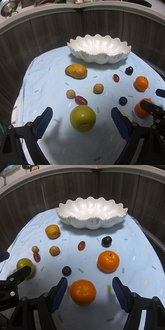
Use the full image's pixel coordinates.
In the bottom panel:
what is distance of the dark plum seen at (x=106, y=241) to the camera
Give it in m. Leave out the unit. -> 0.204
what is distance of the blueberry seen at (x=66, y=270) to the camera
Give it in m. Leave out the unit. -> 0.162
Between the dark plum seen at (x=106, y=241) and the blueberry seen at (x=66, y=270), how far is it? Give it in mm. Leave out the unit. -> 121
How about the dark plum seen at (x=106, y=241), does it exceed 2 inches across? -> Nope
